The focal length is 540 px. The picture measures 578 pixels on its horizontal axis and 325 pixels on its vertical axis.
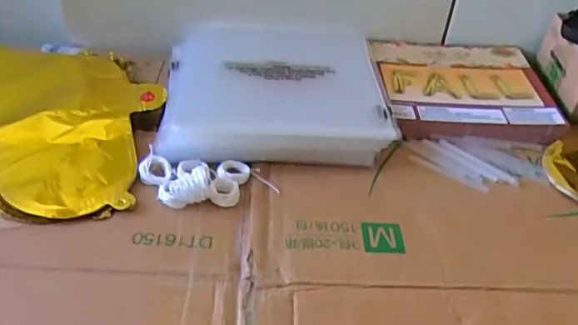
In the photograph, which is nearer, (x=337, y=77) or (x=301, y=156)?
(x=301, y=156)

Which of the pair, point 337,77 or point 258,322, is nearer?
point 258,322

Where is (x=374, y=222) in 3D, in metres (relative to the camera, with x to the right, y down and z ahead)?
(0.073, 0.052, 0.467)

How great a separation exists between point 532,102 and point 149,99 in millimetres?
413

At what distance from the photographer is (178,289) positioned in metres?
0.403

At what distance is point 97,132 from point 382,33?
0.381 meters

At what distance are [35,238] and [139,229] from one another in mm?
81

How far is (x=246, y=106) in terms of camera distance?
0.547 m

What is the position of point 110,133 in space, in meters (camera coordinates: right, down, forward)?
(-0.172, -0.028, 0.526)

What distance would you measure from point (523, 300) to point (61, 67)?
1.721 feet

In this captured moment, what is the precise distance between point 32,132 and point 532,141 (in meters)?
0.500

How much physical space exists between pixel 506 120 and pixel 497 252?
180mm

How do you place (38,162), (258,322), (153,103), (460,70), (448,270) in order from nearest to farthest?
(258,322) < (448,270) < (38,162) < (153,103) < (460,70)

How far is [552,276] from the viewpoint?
42.9 centimetres

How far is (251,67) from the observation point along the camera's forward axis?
60.5 cm

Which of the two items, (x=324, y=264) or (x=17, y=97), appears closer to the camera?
(x=324, y=264)

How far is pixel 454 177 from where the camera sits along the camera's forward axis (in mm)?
515

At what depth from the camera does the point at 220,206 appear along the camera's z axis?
1.554 feet

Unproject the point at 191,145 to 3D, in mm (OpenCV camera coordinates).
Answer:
(-90, -16, 505)

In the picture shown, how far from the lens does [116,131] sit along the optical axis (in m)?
0.529

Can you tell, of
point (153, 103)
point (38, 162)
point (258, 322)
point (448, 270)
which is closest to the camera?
point (258, 322)

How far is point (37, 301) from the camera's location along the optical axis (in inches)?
15.32

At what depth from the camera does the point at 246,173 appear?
503 millimetres
